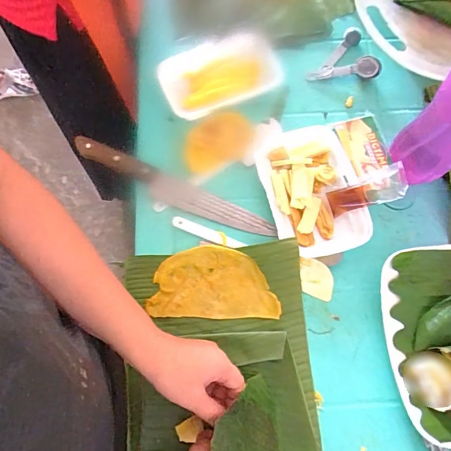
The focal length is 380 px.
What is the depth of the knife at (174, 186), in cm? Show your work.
Edge pixels: (75, 144), (274, 237)
Actual span parallel to the image plane ≈ 30.9 cm
Apparent span = sqrt((274 - 75)^2 + (237 - 144)^2) = 220 px
Depth = focal length * actual span / apparent span = 380 * 30.9 / 220 = 53.4 cm
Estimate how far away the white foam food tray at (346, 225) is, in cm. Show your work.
Edge pixels: (291, 130), (333, 255)
Actual span parallel to the image plane ≈ 18.6 cm
Apparent span = sqrt((333 - 291)^2 + (255 - 130)^2) = 132 px
Depth = focal length * actual span / apparent span = 380 * 18.6 / 132 = 53.5 cm
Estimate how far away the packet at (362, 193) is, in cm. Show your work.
Edge pixels: (329, 205), (406, 177)
Actual span parallel to the image plane ≈ 10.9 cm
Apparent span = sqrt((406 - 329)^2 + (205 - 177)^2) = 82 px
Depth = focal length * actual span / apparent span = 380 * 10.9 / 82 = 50.5 cm
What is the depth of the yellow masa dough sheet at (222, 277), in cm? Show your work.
Edge pixels: (145, 304), (281, 304)
Actual span parallel to the image plane ≈ 18.0 cm
Apparent span = 281 - 145 = 136 px
Depth = focal length * actual span / apparent span = 380 * 18.0 / 136 = 50.3 cm
